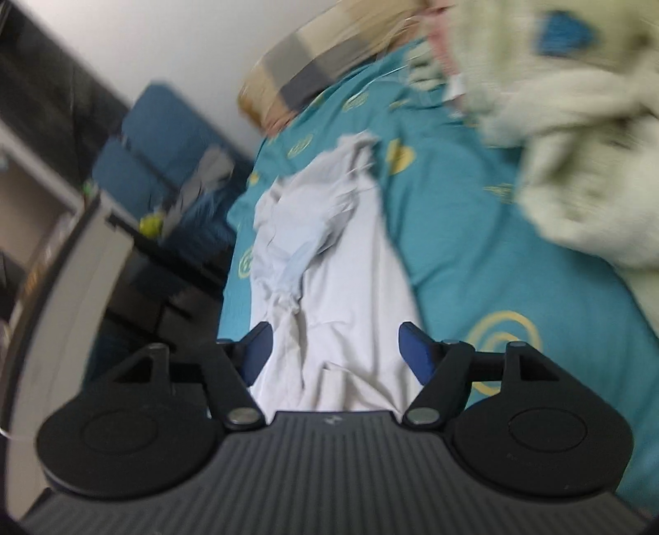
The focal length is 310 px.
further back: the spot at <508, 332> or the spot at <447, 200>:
The spot at <447, 200>.
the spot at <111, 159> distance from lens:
1211 mm.
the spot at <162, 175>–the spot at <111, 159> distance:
320 mm.
